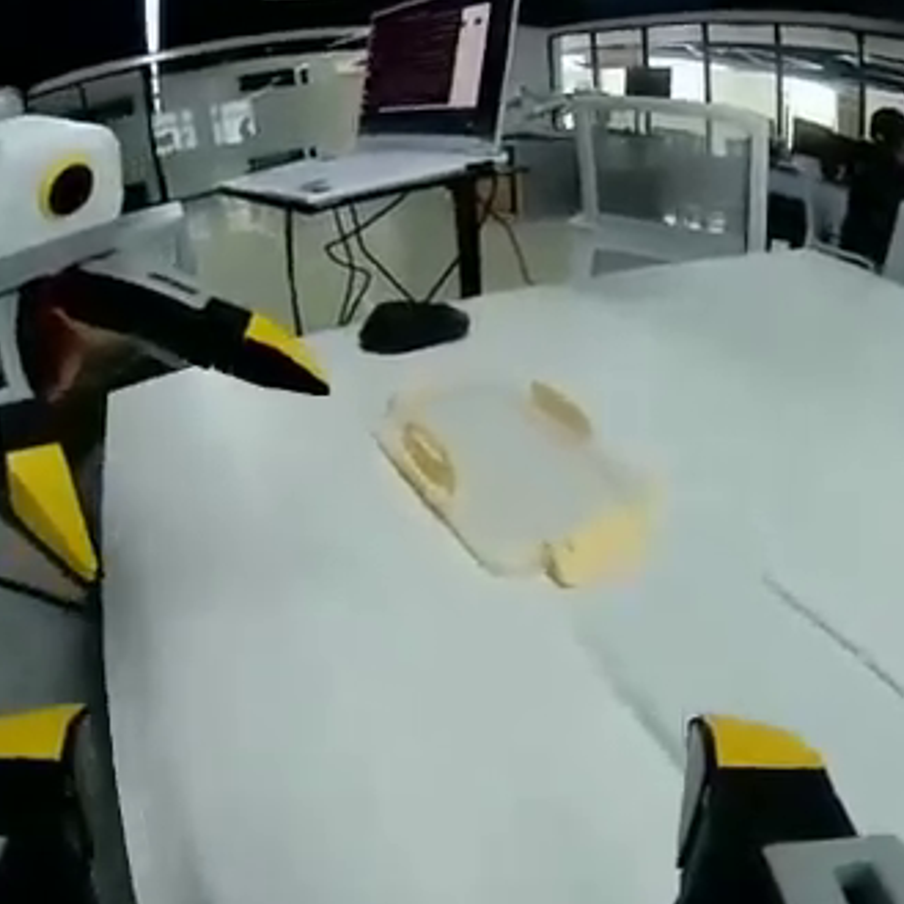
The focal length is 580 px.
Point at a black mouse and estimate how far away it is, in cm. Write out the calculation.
Pixel: (405, 325)
Endpoints: (364, 326), (468, 326)
Size in the image = 468 − 364 = 104 px
Physical size ≈ 9.7 cm
Depth = focal length × physical size ÷ size in the image = 580 × 9.7 ÷ 104 = 54.1 cm
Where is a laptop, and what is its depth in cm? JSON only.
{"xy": [441, 50], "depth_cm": 64.6}
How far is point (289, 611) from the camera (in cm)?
26.8
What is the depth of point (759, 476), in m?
0.311
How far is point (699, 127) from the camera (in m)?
0.948
